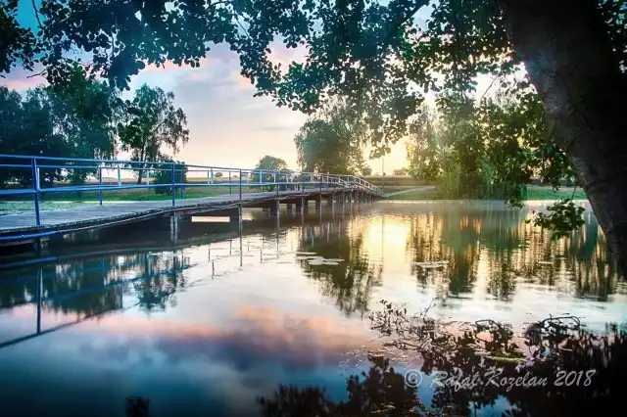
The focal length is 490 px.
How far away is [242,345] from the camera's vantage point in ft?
14.2

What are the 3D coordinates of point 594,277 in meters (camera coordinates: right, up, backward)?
(4.35, -1.07, -7.65)

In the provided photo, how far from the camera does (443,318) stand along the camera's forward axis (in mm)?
5078

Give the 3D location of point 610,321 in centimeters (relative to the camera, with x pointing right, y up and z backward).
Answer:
(301, -114, -499)

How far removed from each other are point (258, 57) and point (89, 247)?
6827mm

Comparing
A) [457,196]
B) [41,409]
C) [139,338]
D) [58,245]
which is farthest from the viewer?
[457,196]

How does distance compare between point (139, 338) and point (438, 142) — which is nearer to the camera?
point (139, 338)

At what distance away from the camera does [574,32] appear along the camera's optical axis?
8.12ft

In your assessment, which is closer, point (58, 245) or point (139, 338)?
point (139, 338)

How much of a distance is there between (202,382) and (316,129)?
48.1 meters

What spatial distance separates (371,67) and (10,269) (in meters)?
6.28

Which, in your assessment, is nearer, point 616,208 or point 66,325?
point 616,208

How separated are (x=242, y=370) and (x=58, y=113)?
48.8 metres

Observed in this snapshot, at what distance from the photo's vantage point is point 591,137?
97.3 inches

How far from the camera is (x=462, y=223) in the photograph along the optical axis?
19.2 m

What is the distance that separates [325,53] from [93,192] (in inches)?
1821

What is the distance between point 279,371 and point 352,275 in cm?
423

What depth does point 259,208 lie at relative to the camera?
32.0 metres

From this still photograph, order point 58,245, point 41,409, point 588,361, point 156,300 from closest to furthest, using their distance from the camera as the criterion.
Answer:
1. point 41,409
2. point 588,361
3. point 156,300
4. point 58,245

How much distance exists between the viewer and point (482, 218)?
22000 millimetres

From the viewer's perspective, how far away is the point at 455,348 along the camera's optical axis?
4055mm

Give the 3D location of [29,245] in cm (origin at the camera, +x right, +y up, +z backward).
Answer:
(-551, -71, -959)

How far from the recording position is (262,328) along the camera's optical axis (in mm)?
4852
